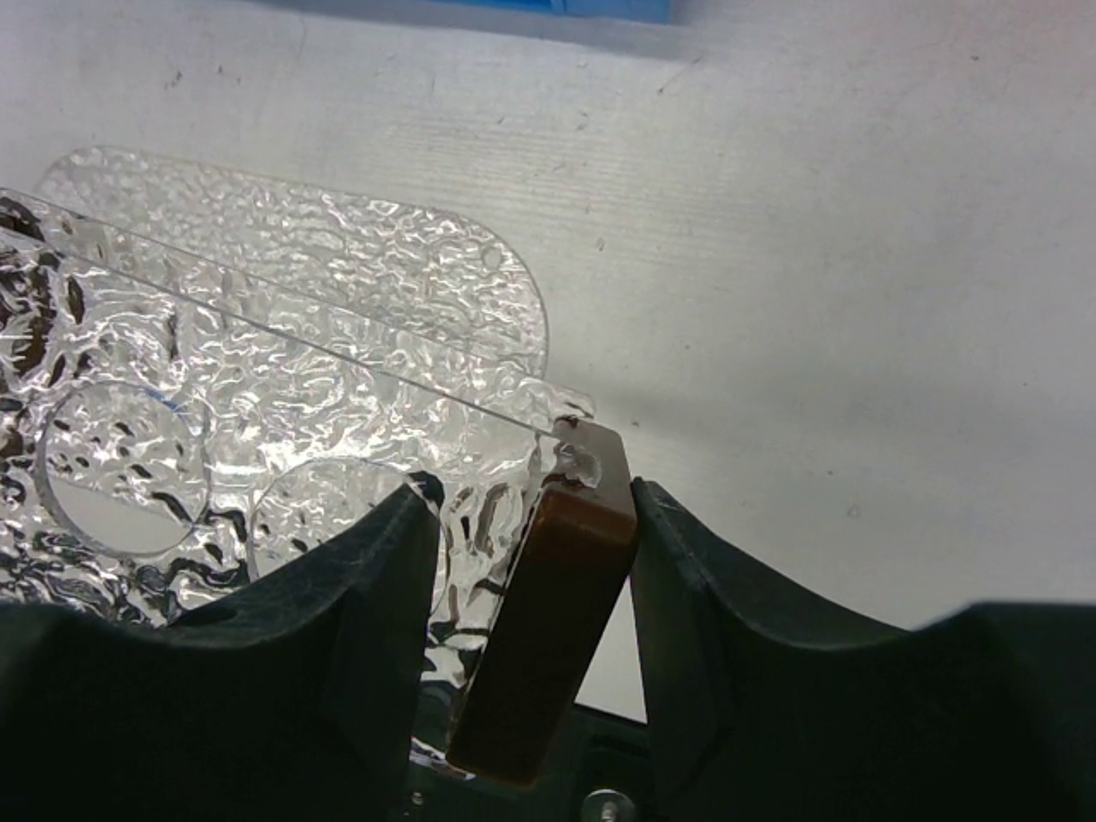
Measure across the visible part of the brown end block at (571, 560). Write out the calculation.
True size ≈ 8.2 cm
Edge pixels: (496, 778), (615, 434)
Apparent size = sqrt((615 - 496)^2 + (778 - 434)^2) = 364 px
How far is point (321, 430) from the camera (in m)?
0.202
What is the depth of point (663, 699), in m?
0.103
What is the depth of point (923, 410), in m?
0.281
